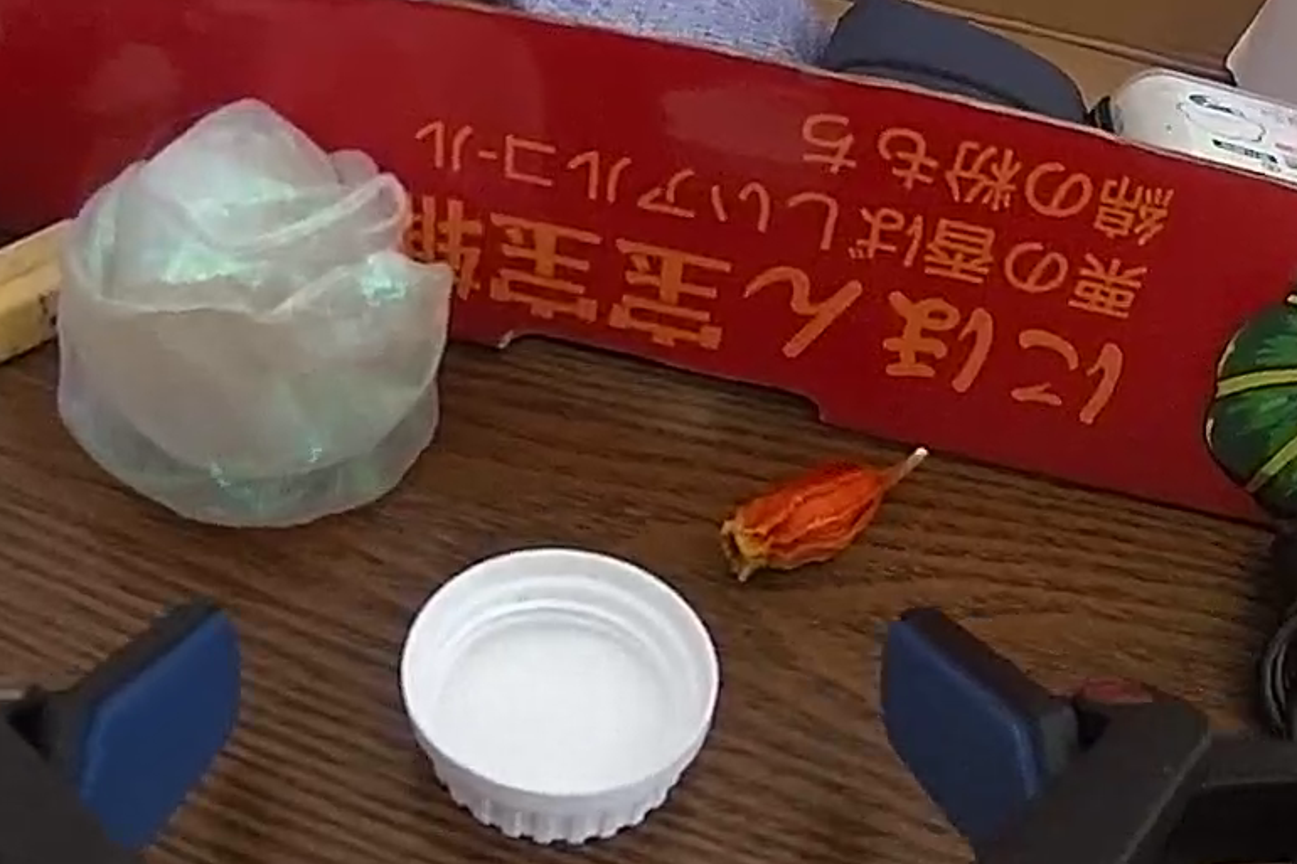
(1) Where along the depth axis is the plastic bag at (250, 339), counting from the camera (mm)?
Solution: ~172 millimeters.
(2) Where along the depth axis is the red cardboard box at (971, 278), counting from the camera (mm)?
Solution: ~196 millimeters.
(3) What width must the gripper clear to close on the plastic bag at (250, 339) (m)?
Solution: ~0.060 meters.
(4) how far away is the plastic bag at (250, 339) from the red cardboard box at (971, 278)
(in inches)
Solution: ~4.4 inches.
